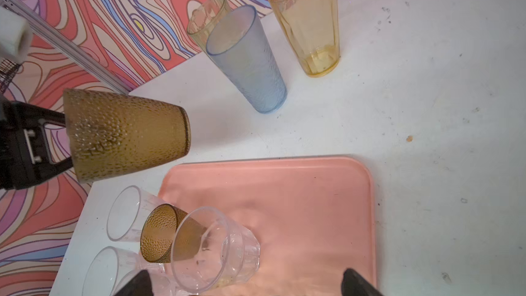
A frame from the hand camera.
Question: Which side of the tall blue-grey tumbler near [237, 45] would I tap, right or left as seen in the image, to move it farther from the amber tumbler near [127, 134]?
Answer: left

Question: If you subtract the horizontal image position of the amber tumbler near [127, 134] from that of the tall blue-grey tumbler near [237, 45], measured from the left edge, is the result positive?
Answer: yes

